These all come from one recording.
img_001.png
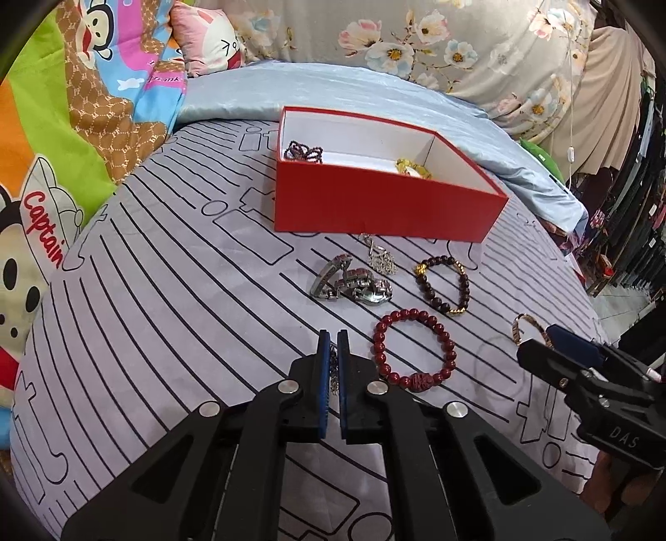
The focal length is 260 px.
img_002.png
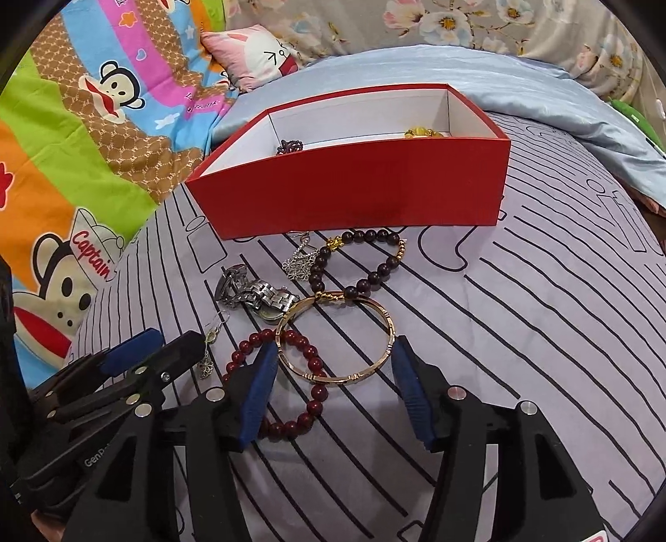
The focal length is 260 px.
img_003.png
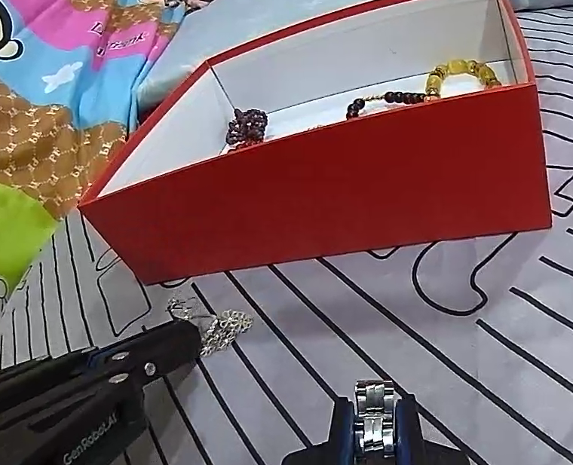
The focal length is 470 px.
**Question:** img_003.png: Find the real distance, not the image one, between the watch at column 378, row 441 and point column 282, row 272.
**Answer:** 12.6 cm

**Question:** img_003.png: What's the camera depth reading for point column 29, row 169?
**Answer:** 51.9 cm

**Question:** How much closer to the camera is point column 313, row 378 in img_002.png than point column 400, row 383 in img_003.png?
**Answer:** 2.9 cm

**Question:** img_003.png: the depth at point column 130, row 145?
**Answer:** 28.3 cm

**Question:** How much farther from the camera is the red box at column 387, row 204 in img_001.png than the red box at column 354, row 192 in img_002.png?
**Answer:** 4.7 cm

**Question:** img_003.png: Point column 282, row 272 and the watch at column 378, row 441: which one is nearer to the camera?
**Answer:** The watch at column 378, row 441

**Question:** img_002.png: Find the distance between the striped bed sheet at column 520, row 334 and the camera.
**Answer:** 10.9 cm

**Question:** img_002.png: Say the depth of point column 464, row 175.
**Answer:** 13.0 cm

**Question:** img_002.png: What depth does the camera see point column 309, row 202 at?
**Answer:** 16.9 cm

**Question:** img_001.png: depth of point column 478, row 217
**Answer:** 22.6 cm

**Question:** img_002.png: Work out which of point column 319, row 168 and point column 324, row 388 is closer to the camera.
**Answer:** Point column 324, row 388

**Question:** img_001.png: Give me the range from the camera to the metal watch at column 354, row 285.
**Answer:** 17.6 cm

